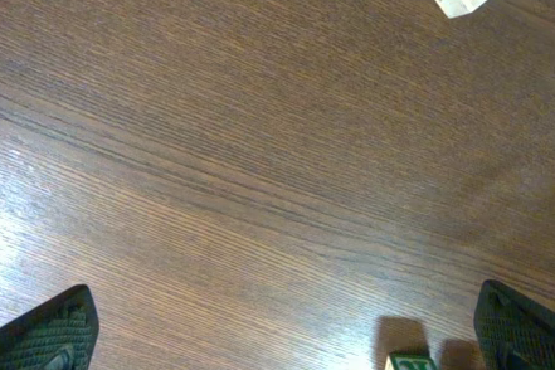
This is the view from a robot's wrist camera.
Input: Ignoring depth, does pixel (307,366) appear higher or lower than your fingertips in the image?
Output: Pixel (307,366) is lower in the image.
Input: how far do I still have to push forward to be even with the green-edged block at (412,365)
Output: 10.7 cm in the pointing direction.
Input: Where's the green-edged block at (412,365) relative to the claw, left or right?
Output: Right!
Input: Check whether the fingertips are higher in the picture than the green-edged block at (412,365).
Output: Yes.
